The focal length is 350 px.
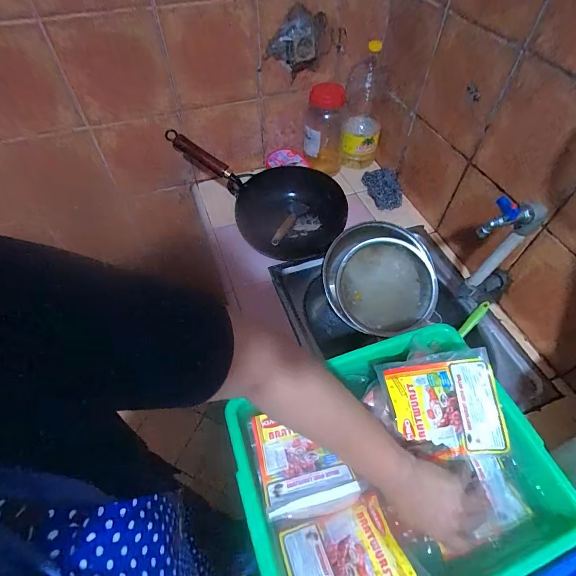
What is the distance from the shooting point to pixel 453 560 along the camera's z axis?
0.434m

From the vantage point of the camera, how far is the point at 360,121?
0.974 m

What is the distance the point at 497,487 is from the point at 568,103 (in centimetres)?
56.0

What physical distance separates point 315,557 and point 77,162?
1031mm

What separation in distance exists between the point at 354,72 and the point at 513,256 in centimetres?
61.6

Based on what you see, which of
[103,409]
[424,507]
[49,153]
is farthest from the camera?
[49,153]

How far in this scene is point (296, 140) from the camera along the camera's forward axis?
3.361ft

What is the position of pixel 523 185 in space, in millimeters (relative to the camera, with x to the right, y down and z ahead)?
(407, -178, 606)

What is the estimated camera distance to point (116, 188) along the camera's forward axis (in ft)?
3.516

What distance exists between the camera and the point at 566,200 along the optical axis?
0.566 meters

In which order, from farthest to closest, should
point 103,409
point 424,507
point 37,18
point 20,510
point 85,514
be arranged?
1. point 37,18
2. point 424,507
3. point 103,409
4. point 85,514
5. point 20,510

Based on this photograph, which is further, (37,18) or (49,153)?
(49,153)

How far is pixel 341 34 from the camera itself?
866mm

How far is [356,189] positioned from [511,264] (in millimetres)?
447

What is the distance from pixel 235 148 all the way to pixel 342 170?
1.061ft

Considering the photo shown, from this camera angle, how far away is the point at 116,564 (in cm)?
18.6

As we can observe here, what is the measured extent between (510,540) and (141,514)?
1.516 ft

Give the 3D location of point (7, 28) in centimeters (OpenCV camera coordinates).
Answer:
(-55.0, -50.8, 68.7)

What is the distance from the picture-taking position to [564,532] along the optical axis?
413 mm

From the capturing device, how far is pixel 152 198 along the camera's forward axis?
1084 mm

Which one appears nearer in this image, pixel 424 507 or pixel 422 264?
pixel 424 507

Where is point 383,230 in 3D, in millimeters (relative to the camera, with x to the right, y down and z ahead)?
(214, -128, 783)

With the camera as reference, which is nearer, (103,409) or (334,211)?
(103,409)
